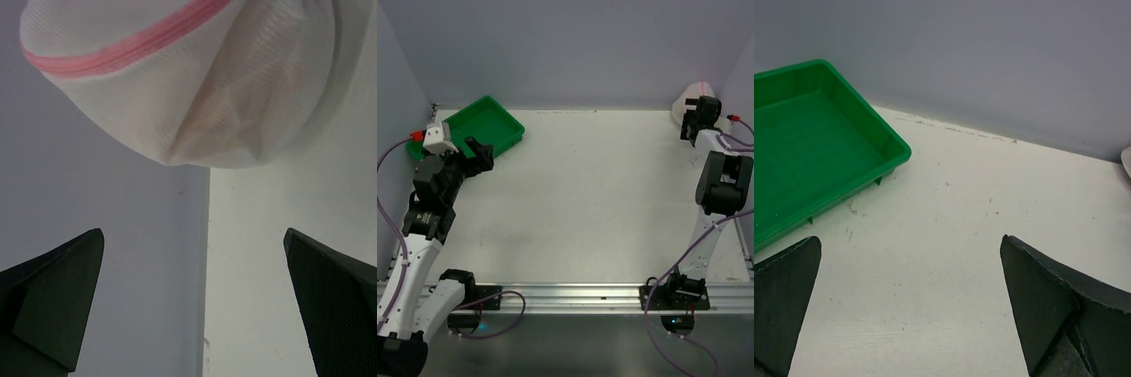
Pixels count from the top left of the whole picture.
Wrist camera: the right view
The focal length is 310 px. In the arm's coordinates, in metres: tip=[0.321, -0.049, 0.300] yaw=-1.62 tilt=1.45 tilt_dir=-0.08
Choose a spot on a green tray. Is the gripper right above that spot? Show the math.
Green tray: pixel (762, 173)
Spot straight below the gripper: (846, 338)
Error right in the image ≈ -0.156 m
Error up in the image ≈ 0.216 m
Image right, in the arm's axes = (cos(yaw), sin(yaw)) = (cos(-1.62), sin(-1.62)) = (-0.049, -0.999)
Image up, in the arm's axes = (-sin(yaw), cos(yaw)) = (0.999, -0.049)
Move = error right × image right + error up × image up = -0.156 × (-0.049, -0.999) + 0.216 × (0.999, -0.049) = (0.223, 0.145) m
New position = tip + move = (0.321, -0.049) + (0.223, 0.145) = (0.544, 0.096) m
Distance to move = √(0.223² + 0.145²) = 0.266 m
Lined up (within 0.02 m)? 0.266 ≥ 0.02, so no
